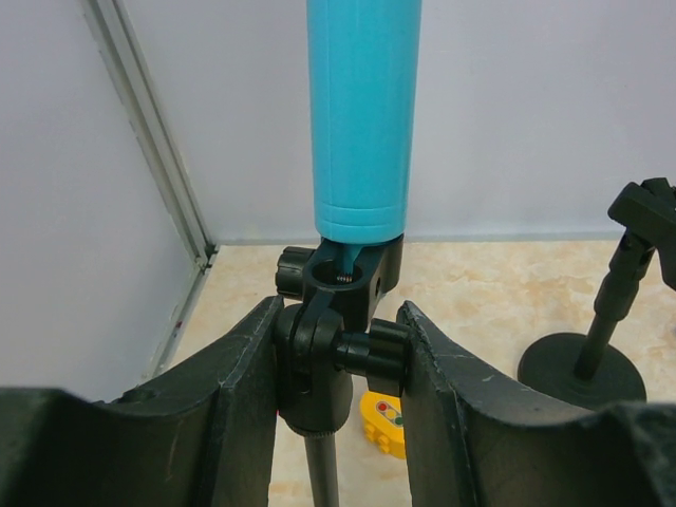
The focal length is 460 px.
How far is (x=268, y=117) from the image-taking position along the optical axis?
21.77 inches

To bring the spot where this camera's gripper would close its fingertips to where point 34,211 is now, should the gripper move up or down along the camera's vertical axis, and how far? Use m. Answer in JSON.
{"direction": "up", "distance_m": 0.055}

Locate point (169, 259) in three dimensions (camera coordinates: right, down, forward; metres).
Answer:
(-0.227, 0.008, 0.613)

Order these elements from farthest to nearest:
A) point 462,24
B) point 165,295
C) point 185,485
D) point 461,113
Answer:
point 165,295
point 461,113
point 462,24
point 185,485

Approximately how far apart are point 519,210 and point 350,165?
535 mm

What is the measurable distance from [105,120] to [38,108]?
9.4 centimetres

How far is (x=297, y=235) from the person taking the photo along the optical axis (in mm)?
664

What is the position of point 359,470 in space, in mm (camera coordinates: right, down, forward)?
(19, 190, 398)

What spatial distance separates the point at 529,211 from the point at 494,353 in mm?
228

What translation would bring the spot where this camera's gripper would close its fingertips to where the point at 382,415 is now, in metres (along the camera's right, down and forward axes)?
(0.039, 0.123, 0.252)

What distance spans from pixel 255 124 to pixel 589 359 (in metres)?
0.441

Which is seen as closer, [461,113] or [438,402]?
[438,402]

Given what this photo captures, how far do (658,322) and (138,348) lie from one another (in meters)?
0.577

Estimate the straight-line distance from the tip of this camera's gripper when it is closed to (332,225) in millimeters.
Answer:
29

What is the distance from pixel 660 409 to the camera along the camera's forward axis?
1.28 inches

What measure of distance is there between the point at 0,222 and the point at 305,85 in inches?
13.01

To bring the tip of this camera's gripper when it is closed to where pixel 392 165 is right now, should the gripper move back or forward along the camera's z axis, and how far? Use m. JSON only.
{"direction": "back", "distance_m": 0.018}

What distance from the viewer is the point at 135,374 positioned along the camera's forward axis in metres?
0.523

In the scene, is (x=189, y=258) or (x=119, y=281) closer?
(x=119, y=281)

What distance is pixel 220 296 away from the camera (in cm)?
58.0

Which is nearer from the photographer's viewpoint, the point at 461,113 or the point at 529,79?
the point at 529,79

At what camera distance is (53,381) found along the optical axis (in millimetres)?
402

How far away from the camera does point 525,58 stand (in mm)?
482

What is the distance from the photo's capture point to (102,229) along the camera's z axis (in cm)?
47.8

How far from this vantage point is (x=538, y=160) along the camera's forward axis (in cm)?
55.7

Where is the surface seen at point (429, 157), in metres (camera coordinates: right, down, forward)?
(0.114, -0.119, 0.569)

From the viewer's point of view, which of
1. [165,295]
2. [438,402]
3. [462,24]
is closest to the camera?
[438,402]
